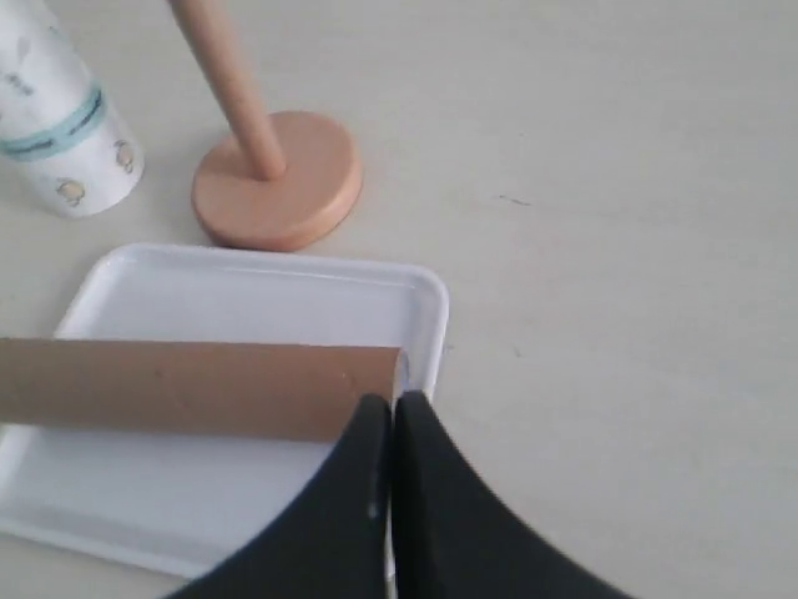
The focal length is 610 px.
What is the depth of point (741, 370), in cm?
33.6
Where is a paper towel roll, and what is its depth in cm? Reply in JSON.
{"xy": [65, 137], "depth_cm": 44.1}
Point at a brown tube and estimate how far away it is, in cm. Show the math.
Pixel: (242, 389)
Edge pixels: (197, 433), (200, 343)
Apparent span = √((200 - 197)² + (433 - 343)²) = 90 px
True span ≈ 4.8 cm
Distance = focal length × true span / apparent span = 610 × 4.8 / 90 = 32.5 cm
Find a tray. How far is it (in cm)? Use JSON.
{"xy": [167, 504], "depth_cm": 34.8}
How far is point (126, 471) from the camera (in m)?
0.36
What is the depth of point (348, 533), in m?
0.07
